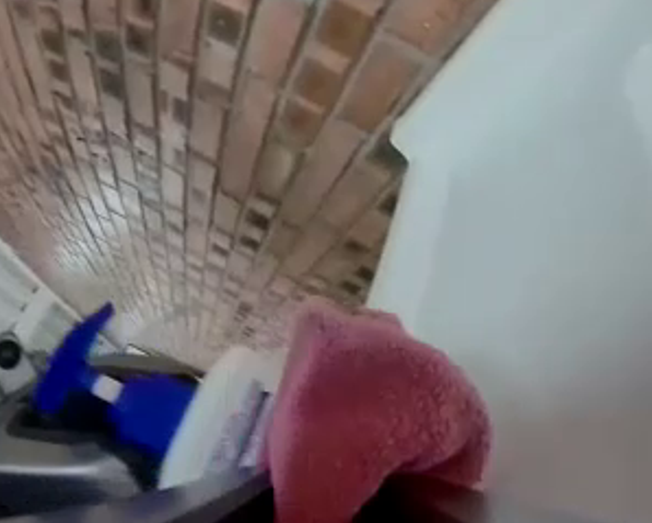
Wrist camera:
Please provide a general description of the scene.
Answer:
The view is tilted and shows a surface of brownish, brick-patterned tiles beside a large, smooth, pale panel. In the foreground, a soft textile is draped near a white object, with a blue object resting to the left. Parts of the image are blurred.
what depth is point (x=147, y=283) at
Use centimetres. A rough figure will do. Number only.
Answer:
125
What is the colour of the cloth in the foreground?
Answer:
Pinkish red
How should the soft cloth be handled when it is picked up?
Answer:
It should be pinched firmly by a fold and lifted slowly so that it does not catch on the neighbouring objects.
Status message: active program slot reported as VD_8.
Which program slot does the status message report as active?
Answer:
The status message reports VD_8 as the active program slot.
